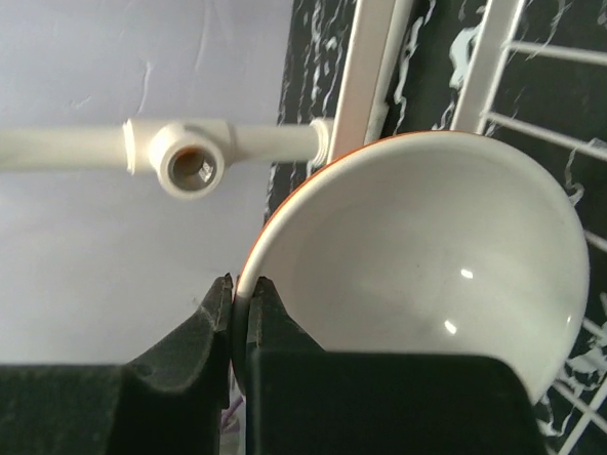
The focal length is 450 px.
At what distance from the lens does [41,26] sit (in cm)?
39.9

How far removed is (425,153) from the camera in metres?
0.134

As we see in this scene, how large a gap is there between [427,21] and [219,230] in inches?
15.14

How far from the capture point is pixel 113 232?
53.3 cm

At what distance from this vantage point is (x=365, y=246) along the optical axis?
6.36 inches

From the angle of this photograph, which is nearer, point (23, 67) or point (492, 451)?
point (492, 451)

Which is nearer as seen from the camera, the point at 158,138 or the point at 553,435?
the point at 553,435

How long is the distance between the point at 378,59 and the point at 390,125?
6.37 inches

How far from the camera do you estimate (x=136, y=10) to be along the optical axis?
42.5 cm

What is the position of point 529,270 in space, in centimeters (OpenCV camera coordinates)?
(7.7, 1.5, 15.8)

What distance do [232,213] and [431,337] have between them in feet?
1.432

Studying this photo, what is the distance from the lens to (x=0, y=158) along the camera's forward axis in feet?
0.743

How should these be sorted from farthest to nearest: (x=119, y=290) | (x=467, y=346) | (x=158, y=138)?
(x=119, y=290) > (x=158, y=138) > (x=467, y=346)

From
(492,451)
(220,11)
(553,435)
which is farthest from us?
(220,11)

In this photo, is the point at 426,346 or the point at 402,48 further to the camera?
the point at 402,48

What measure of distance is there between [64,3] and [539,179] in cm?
43.7

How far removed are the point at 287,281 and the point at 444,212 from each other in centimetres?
5.9

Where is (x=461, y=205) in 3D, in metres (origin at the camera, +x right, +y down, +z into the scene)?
(0.052, -0.007, 0.153)

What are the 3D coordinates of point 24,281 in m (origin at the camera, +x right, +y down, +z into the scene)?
(-0.343, 0.066, 0.517)

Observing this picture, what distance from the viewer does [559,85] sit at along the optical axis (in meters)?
0.207

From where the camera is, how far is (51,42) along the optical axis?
40.8cm

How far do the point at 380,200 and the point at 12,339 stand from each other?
585 millimetres

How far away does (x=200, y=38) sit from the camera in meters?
0.462
